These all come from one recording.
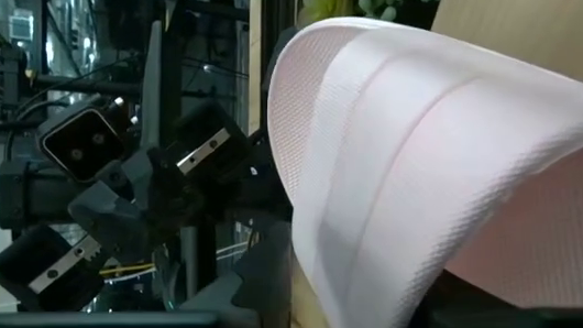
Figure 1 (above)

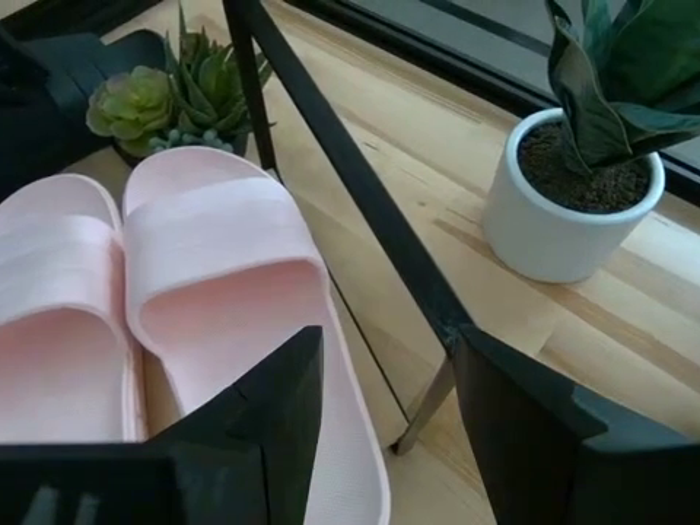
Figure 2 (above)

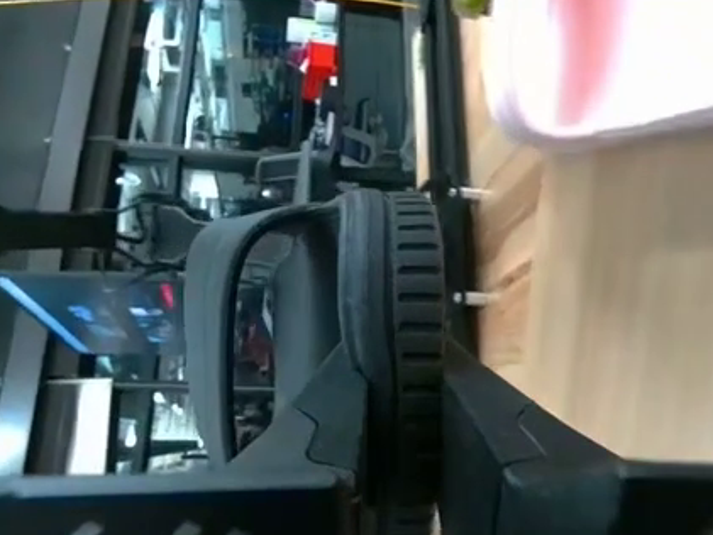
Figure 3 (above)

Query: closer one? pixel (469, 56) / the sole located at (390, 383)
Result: sole located at (390, 383)
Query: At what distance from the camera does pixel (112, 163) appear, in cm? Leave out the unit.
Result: 385.1
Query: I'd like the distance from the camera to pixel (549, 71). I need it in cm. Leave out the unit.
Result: 22.4
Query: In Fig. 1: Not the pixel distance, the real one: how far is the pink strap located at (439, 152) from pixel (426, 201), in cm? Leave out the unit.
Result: 1.0
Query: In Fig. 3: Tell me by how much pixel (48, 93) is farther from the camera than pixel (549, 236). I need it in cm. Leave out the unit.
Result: 350.0
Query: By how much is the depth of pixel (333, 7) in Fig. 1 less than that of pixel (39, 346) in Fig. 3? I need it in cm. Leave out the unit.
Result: 300.5
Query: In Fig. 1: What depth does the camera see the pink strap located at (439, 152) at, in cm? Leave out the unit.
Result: 7.2
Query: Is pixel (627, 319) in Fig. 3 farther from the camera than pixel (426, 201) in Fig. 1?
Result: Yes
